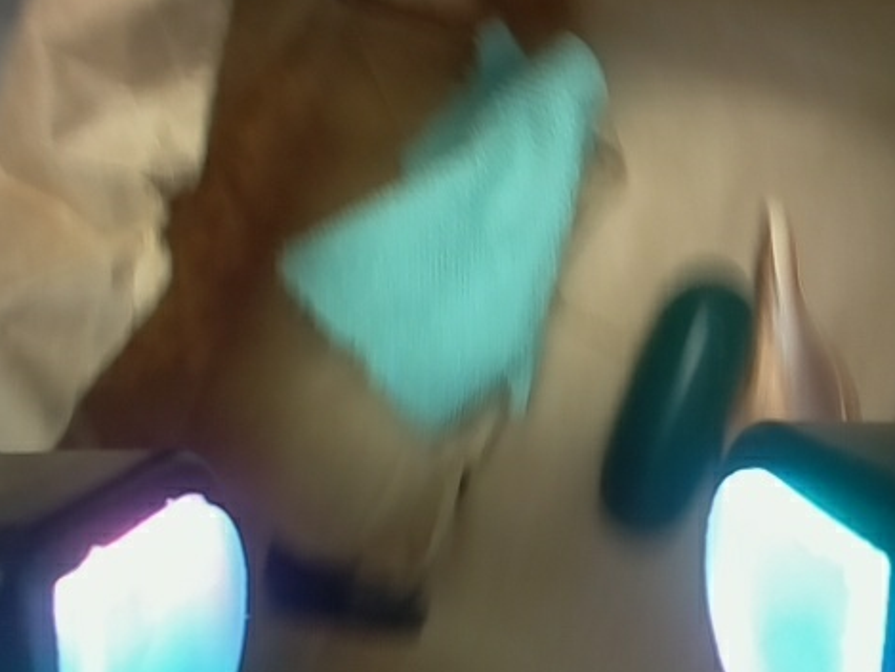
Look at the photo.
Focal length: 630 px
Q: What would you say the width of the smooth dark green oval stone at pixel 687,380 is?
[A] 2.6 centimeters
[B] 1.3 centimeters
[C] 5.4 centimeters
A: A
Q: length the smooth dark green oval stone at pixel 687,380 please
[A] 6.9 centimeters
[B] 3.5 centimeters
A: A
